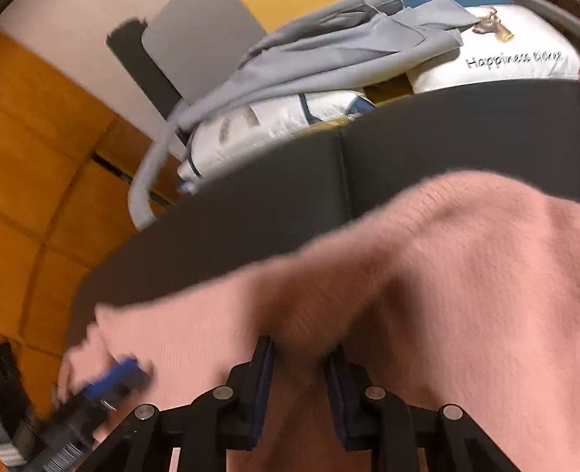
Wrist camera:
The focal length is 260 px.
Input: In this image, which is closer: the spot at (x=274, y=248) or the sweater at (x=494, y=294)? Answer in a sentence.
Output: Comparing the spot at (x=274, y=248) and the sweater at (x=494, y=294), the smaller distance from the camera belongs to the sweater at (x=494, y=294).
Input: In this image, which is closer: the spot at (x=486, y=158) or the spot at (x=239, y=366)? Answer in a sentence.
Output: Comparing the spot at (x=486, y=158) and the spot at (x=239, y=366), the smaller distance from the camera belongs to the spot at (x=239, y=366).
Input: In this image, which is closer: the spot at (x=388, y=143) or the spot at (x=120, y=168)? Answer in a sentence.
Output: Comparing the spot at (x=388, y=143) and the spot at (x=120, y=168), the smaller distance from the camera belongs to the spot at (x=388, y=143).
